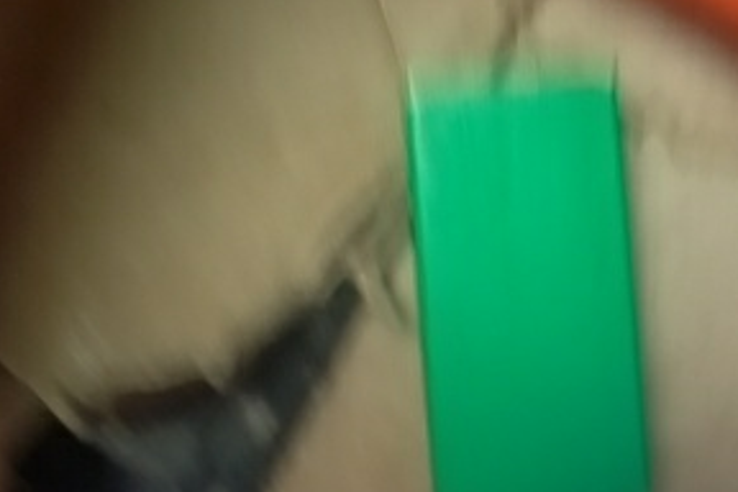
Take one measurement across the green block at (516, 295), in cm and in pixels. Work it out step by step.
Real span: about 2.9 cm
Edges: (421, 303), (633, 287)
Span in pixels = sqrt((633 - 421)^2 + (303 - 287)^2) = 213 px
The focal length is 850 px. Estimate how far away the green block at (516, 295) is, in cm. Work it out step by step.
Depth = focal length * real span / span in pixels = 850 * 2.9 / 213 = 11.6 cm
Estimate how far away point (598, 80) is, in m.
0.116
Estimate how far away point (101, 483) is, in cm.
14.3
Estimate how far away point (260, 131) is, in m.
0.142
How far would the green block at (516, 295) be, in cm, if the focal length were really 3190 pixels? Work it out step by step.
Depth = focal length * real span / span in pixels = 3190 * 2.9 / 213 = 43.4 cm
